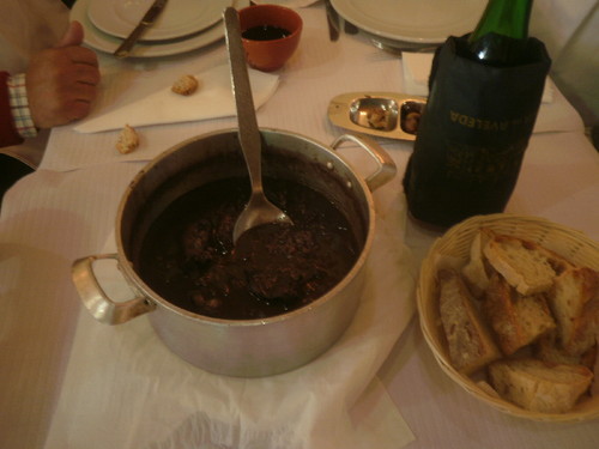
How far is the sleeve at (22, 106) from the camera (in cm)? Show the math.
Endpoints: (14, 74), (27, 138)
Actual size ≈ 7.7 cm
Size in pixels = √((27 − 14)² + (138 − 74)²) = 65 px
Focal length ≈ 540 px
Distance = focal length × actual size / size in pixels = 540 × 7.7 / 65 = 64.0 cm
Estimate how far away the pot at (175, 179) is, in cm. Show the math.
Endpoints: (73, 264), (366, 264)
Actual size ≈ 27.3 cm
Size in pixels = 366 − 73 = 293 px
Distance = focal length × actual size / size in pixels = 540 × 27.3 / 293 = 50.3 cm
